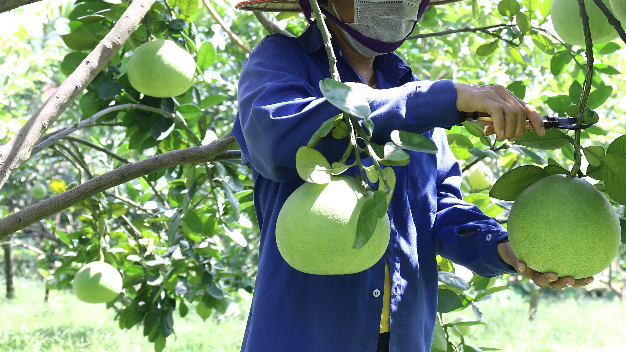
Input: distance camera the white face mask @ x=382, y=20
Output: About 170.7 cm.
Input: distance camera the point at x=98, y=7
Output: About 247.9 cm.
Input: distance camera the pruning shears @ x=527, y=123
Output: About 137.4 cm.
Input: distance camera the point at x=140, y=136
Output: About 247.2 cm.
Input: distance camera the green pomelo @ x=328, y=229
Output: About 122.2 cm.
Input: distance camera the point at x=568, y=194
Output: About 132.9 cm.
